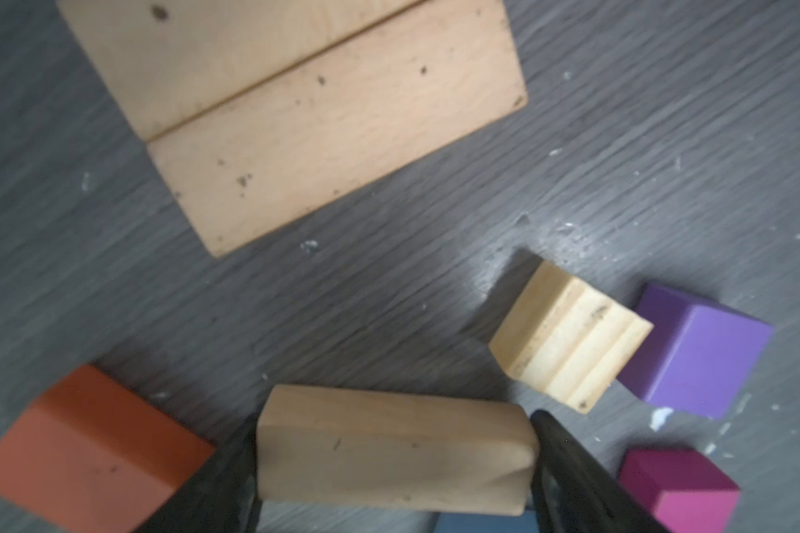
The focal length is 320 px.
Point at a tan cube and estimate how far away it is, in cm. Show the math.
Position in the image: (568, 337)
Endpoints: (537, 390), (598, 290)
Span in pixels = sqrt((598 - 537)^2 + (390 - 290)^2) = 117 px
Physical span ≈ 2.9 cm
Depth = focal length * physical span / span in pixels = 320 * 2.9 / 117 = 7.9 cm
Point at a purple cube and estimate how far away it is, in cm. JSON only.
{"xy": [700, 353], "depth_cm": 8.6}
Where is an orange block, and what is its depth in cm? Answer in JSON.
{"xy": [87, 456], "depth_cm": 7.6}
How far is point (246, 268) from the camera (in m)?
0.083
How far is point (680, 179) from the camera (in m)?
0.089
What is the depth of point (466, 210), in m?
0.085
